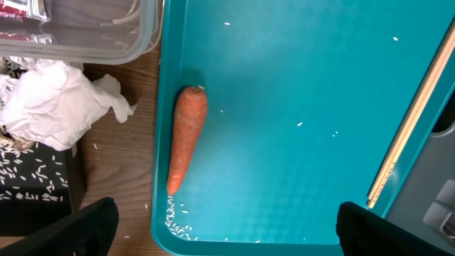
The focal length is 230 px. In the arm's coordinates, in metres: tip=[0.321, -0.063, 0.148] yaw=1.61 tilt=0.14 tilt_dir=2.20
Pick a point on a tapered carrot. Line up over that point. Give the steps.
Tapered carrot: at (192, 106)
Where the gripper would land: (209, 106)
Error right in the image ≈ -0.017 m
Error up in the image ≈ 0.009 m
Image right, in the arm's axes = (cos(yaw), sin(yaw)) = (cos(1.61), sin(1.61)) = (-0.039, 0.999)
Image up, in the arm's axes = (-sin(yaw), cos(yaw)) = (-0.999, -0.039)
Move = error right × image right + error up × image up = -0.017 × (-0.039, 0.999) + 0.009 × (-0.999, -0.039) = (-0.008, -0.017) m
Goal = tip + move = (0.321, -0.063) + (-0.008, -0.017) = (0.313, -0.080) m
Length of the move = √((-0.008)² + (-0.017)²) = 0.019 m
Lined up before moving (within 0.02 m)? 0.019 < 0.02, so yes
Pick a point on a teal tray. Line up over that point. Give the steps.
Teal tray: at (308, 67)
Where the gripper would land: (209, 106)
Error right in the image ≈ 0.100 m
Error up in the image ≈ 0.039 m
Image right, in the arm's axes = (cos(yaw), sin(yaw)) = (cos(1.61), sin(1.61)) = (-0.039, 0.999)
Image up, in the arm's axes = (-sin(yaw), cos(yaw)) = (-0.999, -0.039)
Move = error right × image right + error up × image up = 0.100 × (-0.039, 0.999) + 0.039 × (-0.999, -0.039) = (-0.043, 0.098) m
Goal = tip + move = (0.321, -0.063) + (-0.043, 0.098) = (0.278, 0.035) m
Length of the move = √((-0.043)² + 0.098²) = 0.107 m
Lined up before moving (within 0.02 m)? 0.107 ≥ 0.02, so no
